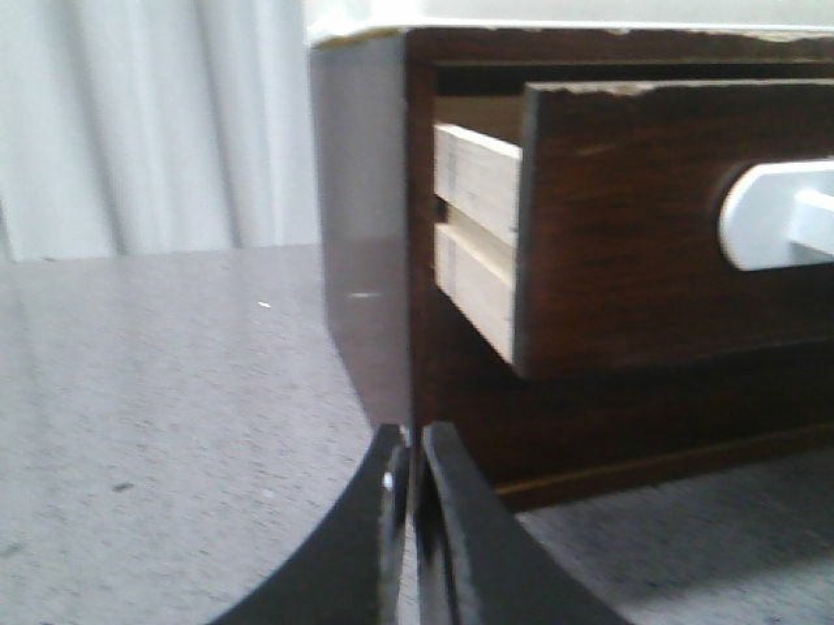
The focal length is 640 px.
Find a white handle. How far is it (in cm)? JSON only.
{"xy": [776, 215], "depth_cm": 17.3}
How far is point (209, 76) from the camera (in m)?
0.683
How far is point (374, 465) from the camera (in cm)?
9.4
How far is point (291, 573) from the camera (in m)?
0.069
